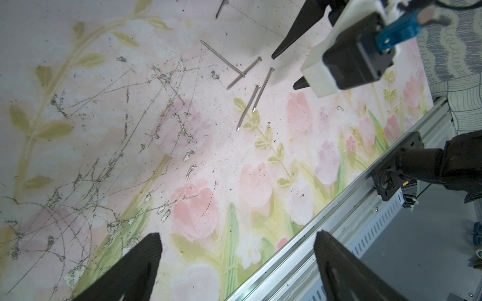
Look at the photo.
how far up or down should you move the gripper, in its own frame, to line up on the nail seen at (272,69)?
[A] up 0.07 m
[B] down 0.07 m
[A] up 0.07 m
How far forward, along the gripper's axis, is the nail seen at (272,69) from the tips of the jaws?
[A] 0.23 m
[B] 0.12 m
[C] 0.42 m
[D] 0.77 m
[A] 0.23 m
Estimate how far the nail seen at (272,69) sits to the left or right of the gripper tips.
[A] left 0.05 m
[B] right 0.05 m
[B] right 0.05 m
